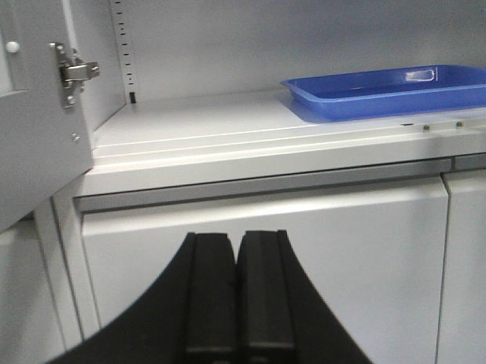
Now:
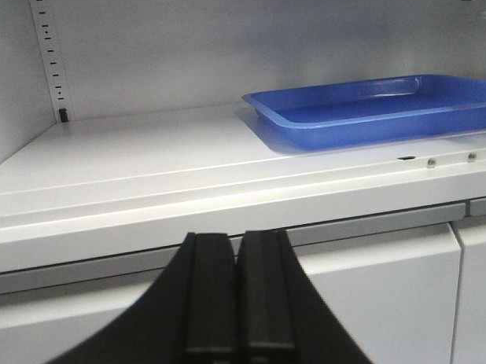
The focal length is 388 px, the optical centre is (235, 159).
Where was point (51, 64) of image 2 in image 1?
[124, 55]
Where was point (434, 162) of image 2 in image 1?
[429, 128]
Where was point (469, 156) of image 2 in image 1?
[457, 124]
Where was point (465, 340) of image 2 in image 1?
[454, 271]
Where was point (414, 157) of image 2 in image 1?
[412, 124]
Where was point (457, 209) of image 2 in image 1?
[444, 163]
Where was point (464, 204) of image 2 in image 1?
[450, 160]
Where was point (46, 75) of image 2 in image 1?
[120, 64]
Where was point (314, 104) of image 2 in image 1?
[342, 89]
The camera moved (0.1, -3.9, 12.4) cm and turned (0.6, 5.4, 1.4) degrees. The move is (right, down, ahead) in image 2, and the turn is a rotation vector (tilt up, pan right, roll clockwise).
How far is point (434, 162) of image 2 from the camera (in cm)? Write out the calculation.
Match in image 1: (429, 128)
Lens distortion: small
Without the rotation = (429, 128) rotated by (-0.6, -5.4, -1.4) degrees = (384, 129)
Shift in x = 384 − 434 = -50 px
Pixels from centre = 384 − 235 = 149 px
Depth = (focal length × move right − pixels from centre × move ahead) / shift = (388 × 0.1 − 149 × 12.4) / (-50) = (38.8 − 1847.6) / (-50) = -1808.8 / (-50) = 36.2 cm
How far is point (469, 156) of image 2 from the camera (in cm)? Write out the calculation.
Match in image 1: (457, 124)
Lens distortion: small
Without the rotation = (457, 124) rotated by (-0.6, -5.4, -1.4) degrees = (410, 125)
Shift in x = 410 − 469 = -59 px
Pixels from centre = 410 − 235 = 175 px
Depth = (focal length × move right − pixels from centre × move ahead) / shift = (388 × 0.1 − 175 × 12.4) / (-59) = (38.8 − 2170) / (-59) = -2131.2 / (-59) = 36.1 cm
